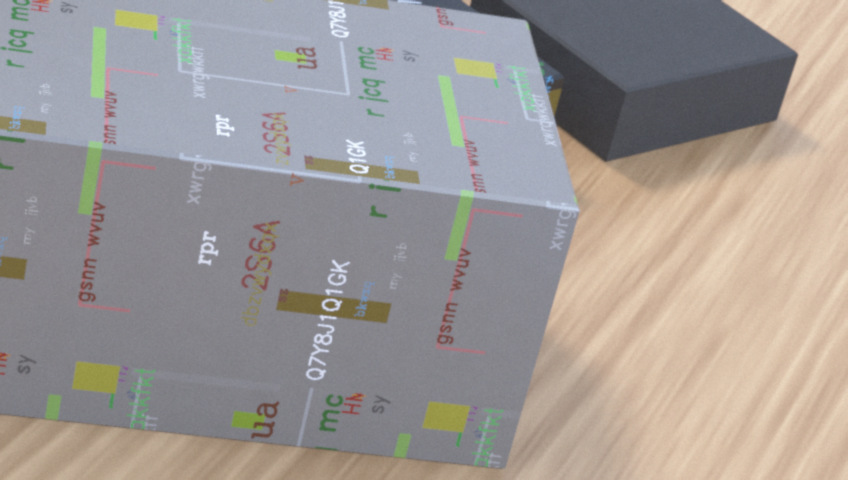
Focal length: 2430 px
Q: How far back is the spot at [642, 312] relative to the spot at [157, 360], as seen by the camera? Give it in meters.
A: 0.083 metres
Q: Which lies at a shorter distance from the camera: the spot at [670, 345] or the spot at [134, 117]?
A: The spot at [134, 117]
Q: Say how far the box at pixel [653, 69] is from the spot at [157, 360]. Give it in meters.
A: 0.186 metres
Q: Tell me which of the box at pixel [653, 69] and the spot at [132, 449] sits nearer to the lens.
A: The spot at [132, 449]
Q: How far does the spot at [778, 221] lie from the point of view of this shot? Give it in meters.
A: 0.589 metres
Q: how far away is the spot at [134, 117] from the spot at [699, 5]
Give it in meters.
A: 0.231 metres
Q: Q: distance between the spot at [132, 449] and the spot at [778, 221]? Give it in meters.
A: 0.195 metres
